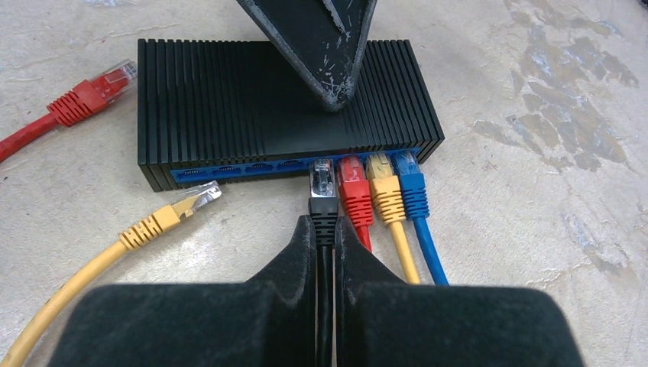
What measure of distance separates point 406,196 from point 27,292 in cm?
16.3

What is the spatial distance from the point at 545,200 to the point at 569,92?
10.0 cm

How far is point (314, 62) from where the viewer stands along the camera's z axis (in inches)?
5.32

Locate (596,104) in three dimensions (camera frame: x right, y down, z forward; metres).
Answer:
(0.197, -0.062, 0.242)

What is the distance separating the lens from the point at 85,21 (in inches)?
7.10

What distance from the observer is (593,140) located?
0.227 metres

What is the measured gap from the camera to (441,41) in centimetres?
23.3

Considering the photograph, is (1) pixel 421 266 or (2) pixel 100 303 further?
(1) pixel 421 266

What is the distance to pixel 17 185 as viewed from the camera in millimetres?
142

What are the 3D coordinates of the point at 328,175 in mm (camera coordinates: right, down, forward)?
(-1, -6, 152)

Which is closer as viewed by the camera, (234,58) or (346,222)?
(346,222)

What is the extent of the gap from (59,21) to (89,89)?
6.2cm

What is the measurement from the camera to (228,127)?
0.143 metres

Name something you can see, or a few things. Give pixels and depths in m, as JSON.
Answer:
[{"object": "blue plug", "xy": [413, 189], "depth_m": 0.160}, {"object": "loose red plug", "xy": [88, 96], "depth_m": 0.151}, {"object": "switch", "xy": [228, 100], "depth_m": 0.148}, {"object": "loose yellow plug", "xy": [172, 214], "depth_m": 0.138}, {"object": "black plug", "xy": [322, 192], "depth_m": 0.149}, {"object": "table", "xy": [536, 229], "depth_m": 0.189}]

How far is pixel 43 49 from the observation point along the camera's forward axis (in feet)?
0.555

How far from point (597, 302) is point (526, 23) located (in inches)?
8.33

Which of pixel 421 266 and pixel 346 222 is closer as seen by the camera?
pixel 346 222

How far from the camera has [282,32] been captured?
0.402 feet
